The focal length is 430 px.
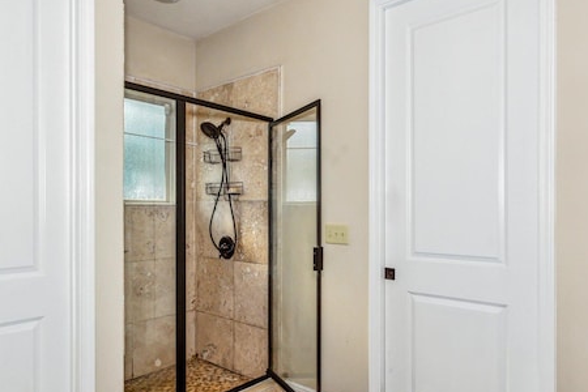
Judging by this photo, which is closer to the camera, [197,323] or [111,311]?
[111,311]

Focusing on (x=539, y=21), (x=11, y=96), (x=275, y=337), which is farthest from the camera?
(x=275, y=337)

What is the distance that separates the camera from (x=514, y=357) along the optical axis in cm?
197

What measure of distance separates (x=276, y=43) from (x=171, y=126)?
3.39 feet

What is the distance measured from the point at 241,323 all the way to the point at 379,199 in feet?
4.51

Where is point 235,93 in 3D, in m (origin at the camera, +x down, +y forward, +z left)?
(-0.75, 3.17, 0.43)

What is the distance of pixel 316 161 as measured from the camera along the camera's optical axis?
259 centimetres

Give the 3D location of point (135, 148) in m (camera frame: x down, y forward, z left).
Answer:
(-0.25, 2.20, 0.82)

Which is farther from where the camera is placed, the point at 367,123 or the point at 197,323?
the point at 197,323

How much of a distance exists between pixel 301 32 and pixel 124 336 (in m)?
2.05

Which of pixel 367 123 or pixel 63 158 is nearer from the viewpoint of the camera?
pixel 63 158

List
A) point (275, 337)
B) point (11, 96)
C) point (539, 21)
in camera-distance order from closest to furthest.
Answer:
point (11, 96) < point (539, 21) < point (275, 337)

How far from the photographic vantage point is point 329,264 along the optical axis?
2549 mm

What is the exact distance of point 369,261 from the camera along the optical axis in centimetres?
237

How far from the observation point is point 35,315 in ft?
5.38

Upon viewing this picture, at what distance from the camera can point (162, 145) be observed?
227cm

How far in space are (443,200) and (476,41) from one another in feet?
2.49

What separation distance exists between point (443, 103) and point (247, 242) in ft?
5.00

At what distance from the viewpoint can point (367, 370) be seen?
237cm

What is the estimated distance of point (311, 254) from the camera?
260 centimetres

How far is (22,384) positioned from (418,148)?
6.72ft

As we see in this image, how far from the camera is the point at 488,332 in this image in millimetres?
2044

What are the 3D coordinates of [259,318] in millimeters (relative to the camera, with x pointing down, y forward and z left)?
(839, 2935, 241)
